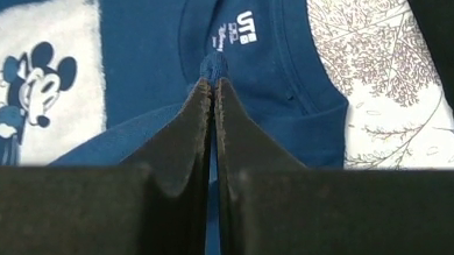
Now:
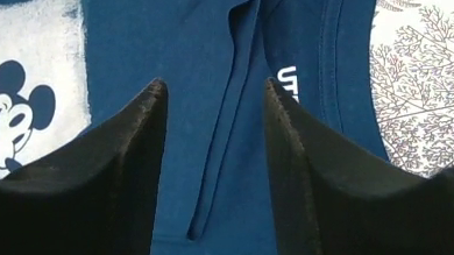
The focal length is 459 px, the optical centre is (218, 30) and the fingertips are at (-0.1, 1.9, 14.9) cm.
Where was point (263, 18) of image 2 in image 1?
out of view
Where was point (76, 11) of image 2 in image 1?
out of view
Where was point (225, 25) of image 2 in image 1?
out of view
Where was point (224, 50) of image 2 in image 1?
[200, 9]
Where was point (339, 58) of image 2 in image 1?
[284, 3]
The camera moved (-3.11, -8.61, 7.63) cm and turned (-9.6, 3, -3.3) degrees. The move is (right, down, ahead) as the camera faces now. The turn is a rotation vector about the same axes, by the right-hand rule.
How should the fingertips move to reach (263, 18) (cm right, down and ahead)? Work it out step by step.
In image 1: out of view, so can't triangulate
Depth by eye ≈ 25.5 cm
Right of the camera = (x − centre x) × depth ÷ focal length = (263 − 218) × 25.5 ÷ 459 = 2.5 cm
Down from the camera = (y − centre y) × depth ÷ focal length = (18 − 30) × 25.5 ÷ 459 = -0.7 cm
From the fingertips = (right, down, depth) − fingertips = (2.5, -0.7, 25.5) − (-0.1, 1.9, 14.9) = (2.6, -2.6, 10.6) cm
Between the fingers? no
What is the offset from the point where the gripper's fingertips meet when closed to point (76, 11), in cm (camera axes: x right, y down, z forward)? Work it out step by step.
In image 1: out of view, so can't triangulate
Depth by eye ≈ 30.2 cm
Right of the camera = (x − centre x) × depth ÷ focal length = (76 − 218) × 30.2 ÷ 459 = -9.3 cm
Down from the camera = (y − centre y) × depth ÷ focal length = (11 − 30) × 30.2 ÷ 459 = -1.3 cm
From the fingertips = (right, down, depth) − fingertips = (-9.3, -1.3, 30.2) − (-0.1, 1.9, 14.9) = (-9.2, -3.2, 15.3) cm
Between the fingers? no
